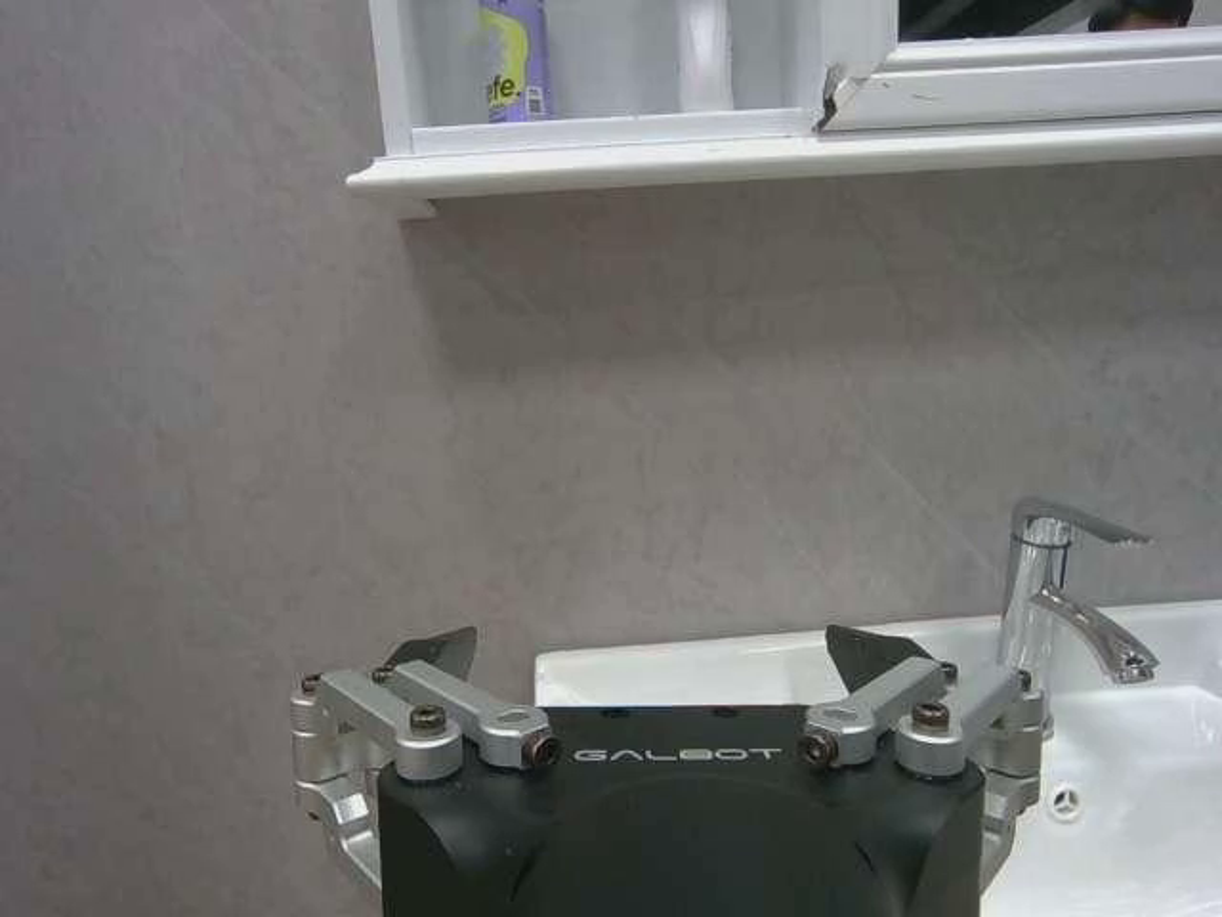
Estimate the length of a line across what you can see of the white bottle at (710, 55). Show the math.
True span ~ 3.4 cm
Edge pixels: (677, 57), (729, 54)
Span in pixels = sqrt((729 - 677)**2 + (57 - 54)**2) = 52 px
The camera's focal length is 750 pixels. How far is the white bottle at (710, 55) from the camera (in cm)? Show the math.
Distance = focal length * true span / span in pixels = 750 * 3.4 / 52 = 49.0 cm
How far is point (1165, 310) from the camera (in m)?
0.617
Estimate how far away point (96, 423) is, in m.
0.601
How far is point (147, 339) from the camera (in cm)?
59.0
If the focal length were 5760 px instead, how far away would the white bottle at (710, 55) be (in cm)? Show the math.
Distance = focal length * true span / span in pixels = 5760 * 3.4 / 52 = 376.6 cm
